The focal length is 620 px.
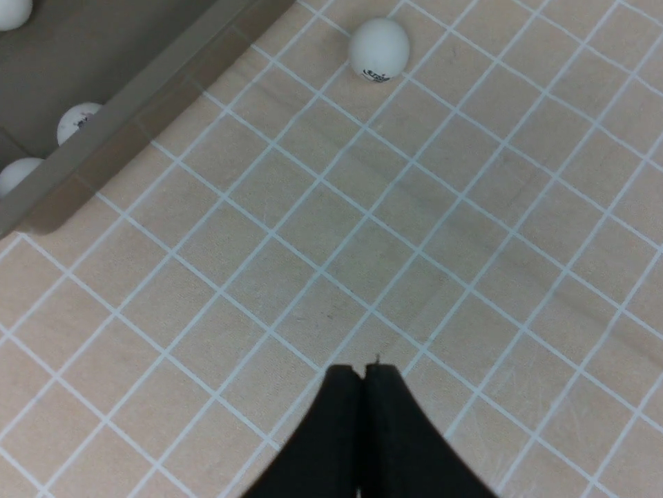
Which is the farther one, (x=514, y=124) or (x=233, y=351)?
(x=514, y=124)

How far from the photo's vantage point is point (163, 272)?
37.3 centimetres

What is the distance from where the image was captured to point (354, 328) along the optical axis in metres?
0.364

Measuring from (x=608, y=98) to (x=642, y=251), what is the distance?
106 millimetres

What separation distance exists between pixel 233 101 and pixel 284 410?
0.649 ft

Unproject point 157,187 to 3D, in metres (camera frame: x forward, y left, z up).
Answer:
(0.389, 0.107, 0.038)

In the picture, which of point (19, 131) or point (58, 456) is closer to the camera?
point (58, 456)

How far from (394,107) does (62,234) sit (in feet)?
0.722

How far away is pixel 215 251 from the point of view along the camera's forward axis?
0.377 metres

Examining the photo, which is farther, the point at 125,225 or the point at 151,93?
the point at 125,225

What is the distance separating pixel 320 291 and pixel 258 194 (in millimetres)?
73

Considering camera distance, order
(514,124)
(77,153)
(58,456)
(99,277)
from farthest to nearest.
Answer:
(514,124), (99,277), (58,456), (77,153)

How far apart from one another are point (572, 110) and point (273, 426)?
10.87 inches

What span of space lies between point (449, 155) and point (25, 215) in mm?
245

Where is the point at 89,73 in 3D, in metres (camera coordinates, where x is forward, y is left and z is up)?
(0.408, 0.155, 0.112)

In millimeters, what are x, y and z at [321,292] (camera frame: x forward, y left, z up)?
(370, 6, -26)

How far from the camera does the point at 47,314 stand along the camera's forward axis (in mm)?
365

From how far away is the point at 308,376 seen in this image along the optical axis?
35.6 centimetres

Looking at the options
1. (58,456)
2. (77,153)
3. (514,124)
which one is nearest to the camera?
(77,153)

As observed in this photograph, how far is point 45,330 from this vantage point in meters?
0.362

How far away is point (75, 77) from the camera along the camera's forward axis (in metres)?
0.407

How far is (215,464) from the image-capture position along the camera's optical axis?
1.123 feet

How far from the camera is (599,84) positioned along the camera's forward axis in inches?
16.31
